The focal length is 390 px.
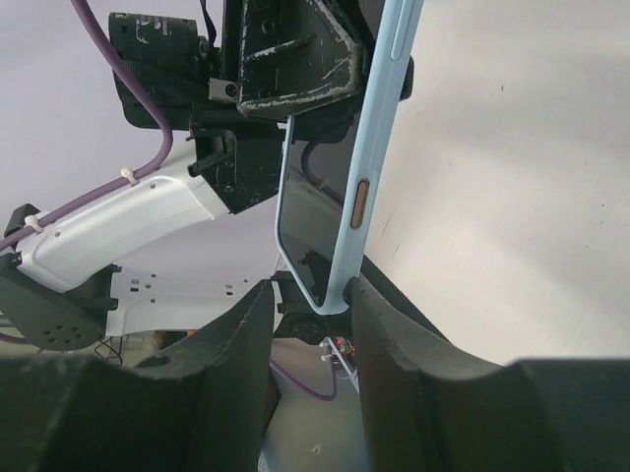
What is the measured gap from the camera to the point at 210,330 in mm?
94

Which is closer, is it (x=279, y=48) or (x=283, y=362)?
(x=279, y=48)

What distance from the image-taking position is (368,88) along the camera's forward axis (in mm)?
116

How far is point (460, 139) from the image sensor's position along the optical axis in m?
0.46

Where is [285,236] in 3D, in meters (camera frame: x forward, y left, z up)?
(0.193, 0.015, 0.002)

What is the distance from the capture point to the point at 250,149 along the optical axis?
284 millimetres

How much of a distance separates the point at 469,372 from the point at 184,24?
0.847 feet

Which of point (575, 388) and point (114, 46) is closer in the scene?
point (575, 388)

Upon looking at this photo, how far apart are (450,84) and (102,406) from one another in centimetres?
53.4

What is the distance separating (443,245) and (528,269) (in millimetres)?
110

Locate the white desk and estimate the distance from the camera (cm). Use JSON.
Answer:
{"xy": [512, 176], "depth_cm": 39.3}

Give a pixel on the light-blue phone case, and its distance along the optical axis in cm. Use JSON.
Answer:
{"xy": [372, 162], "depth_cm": 12.6}

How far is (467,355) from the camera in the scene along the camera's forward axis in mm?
78

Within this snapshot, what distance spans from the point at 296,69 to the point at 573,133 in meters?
0.31

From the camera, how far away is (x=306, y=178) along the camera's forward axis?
173 millimetres

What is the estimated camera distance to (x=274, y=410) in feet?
2.51

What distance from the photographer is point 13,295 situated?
0.31m

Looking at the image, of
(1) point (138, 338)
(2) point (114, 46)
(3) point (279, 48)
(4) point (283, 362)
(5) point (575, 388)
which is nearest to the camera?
(5) point (575, 388)

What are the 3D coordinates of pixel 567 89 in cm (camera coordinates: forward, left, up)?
(35.6, -23.5, 14.2)
